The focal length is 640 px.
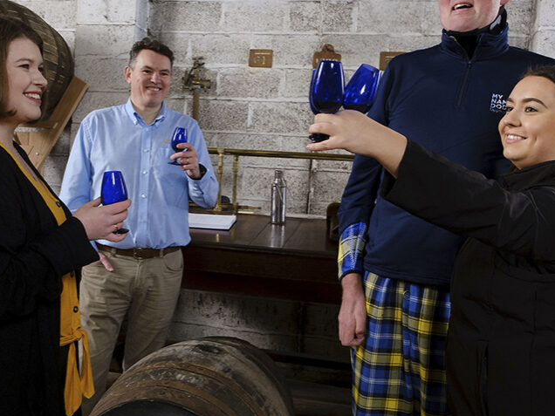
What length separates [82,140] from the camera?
8.90 ft

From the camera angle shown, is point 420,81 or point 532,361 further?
point 420,81

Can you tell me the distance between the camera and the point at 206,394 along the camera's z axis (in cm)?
178

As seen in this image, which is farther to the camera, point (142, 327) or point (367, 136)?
point (142, 327)

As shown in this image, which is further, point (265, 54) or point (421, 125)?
point (265, 54)

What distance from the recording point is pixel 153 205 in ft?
8.82

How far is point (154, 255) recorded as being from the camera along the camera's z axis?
269 cm

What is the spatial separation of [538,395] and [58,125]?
10.6 ft

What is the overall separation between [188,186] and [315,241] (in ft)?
2.13

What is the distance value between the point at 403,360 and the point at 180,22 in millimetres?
2751

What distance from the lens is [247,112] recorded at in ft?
12.7

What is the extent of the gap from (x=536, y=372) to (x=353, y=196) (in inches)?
33.2

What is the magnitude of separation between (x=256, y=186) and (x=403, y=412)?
2177 millimetres

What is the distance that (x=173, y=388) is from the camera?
1782 mm

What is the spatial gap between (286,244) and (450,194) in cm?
187

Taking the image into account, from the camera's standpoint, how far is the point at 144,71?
270 cm

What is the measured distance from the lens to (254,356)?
84.9 inches

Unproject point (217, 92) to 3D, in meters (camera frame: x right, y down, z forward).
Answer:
(-0.36, -0.70, 3.88)

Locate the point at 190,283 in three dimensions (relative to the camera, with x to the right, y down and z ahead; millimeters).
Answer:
(-421, 364, 3065)

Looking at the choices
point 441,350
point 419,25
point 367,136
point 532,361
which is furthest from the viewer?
point 419,25

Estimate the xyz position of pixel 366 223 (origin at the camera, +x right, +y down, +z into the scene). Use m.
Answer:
(0.27, 0.05, 1.96)

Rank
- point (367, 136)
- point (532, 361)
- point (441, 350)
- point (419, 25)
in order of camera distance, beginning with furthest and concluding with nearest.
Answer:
point (419, 25) > point (441, 350) > point (532, 361) > point (367, 136)

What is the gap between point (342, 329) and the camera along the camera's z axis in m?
1.89
